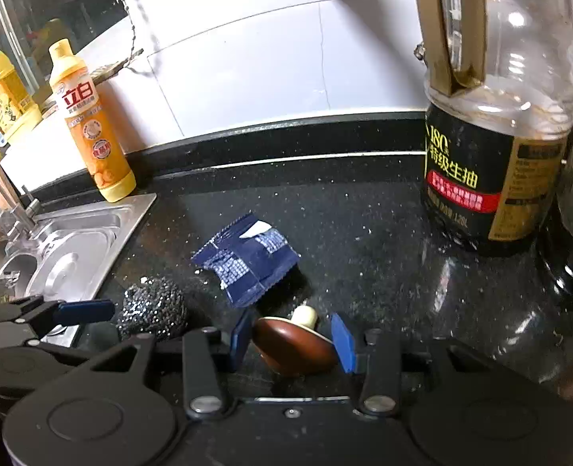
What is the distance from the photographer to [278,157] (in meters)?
0.32

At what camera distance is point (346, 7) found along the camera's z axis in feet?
0.64

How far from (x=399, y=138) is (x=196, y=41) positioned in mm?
228

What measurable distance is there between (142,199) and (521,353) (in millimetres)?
409

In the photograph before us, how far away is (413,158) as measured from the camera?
0.27m

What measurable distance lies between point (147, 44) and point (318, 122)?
0.699 feet

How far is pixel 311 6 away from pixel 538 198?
23.1 centimetres

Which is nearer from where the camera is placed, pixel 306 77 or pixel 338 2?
pixel 338 2

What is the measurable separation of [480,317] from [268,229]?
16.0cm

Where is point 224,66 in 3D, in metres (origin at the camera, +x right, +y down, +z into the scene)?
(-0.064, -0.171, 0.264)

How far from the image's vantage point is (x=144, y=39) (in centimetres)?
24.6

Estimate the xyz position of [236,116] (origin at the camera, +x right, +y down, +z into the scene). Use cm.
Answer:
(-5.5, -13.0, 30.7)

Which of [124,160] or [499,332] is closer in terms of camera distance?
[499,332]

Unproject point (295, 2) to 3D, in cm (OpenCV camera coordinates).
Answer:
(0.6, -20.3, 20.1)

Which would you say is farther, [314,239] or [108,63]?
[108,63]

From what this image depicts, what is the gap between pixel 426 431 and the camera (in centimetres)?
4.2

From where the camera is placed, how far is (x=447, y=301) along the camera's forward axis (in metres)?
0.16

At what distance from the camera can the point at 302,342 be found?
0.12 meters

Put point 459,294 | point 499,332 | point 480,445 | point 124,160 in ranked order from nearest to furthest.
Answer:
point 480,445
point 499,332
point 459,294
point 124,160

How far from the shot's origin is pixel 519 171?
0.12 meters

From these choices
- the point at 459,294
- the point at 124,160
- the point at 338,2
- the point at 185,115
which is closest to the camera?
the point at 459,294

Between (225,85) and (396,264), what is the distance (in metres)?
0.24

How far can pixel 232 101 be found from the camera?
29.4 cm
